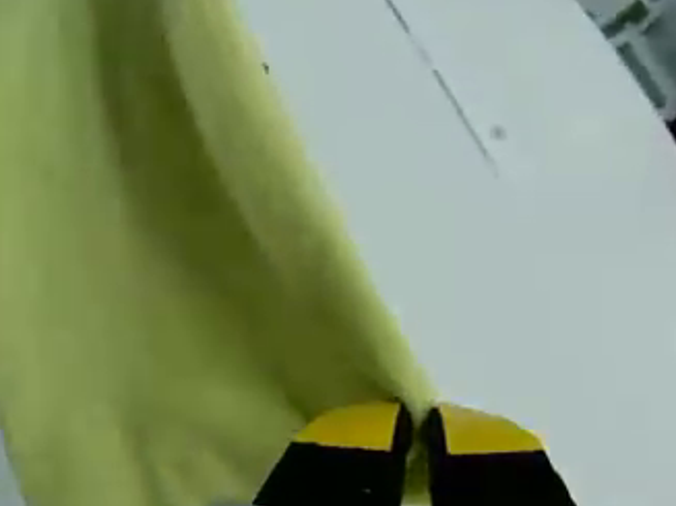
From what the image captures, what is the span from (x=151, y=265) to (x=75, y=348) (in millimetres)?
53

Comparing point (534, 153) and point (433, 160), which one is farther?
point (534, 153)

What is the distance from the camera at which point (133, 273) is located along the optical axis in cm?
17.4

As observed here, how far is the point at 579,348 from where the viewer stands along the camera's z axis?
1.041 feet

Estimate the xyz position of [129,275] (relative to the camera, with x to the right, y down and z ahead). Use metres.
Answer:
(-0.090, 0.012, 0.174)

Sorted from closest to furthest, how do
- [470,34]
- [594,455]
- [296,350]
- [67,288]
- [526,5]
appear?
[296,350]
[67,288]
[594,455]
[470,34]
[526,5]

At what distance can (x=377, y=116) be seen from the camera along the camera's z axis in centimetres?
31.8

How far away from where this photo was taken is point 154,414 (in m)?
0.16

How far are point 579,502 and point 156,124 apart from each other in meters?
0.36

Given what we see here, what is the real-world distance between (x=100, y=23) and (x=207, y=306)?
159 mm

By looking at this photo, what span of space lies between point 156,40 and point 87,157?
63 mm

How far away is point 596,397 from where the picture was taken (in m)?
0.30

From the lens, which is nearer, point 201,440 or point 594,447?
point 201,440

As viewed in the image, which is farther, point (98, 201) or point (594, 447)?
point (594, 447)

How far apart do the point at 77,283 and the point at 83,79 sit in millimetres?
102

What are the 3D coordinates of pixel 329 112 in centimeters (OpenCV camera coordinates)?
(-0.7, -9.9, 30.0)

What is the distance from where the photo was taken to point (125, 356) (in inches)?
6.58

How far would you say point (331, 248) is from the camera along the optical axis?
136mm

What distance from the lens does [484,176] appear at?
0.34 metres

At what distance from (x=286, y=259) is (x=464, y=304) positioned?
0.18 m

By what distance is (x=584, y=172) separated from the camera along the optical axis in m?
0.42

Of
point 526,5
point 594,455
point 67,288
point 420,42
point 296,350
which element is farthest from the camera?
point 526,5

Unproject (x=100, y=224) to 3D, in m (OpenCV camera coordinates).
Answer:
(-0.108, -0.010, 0.177)
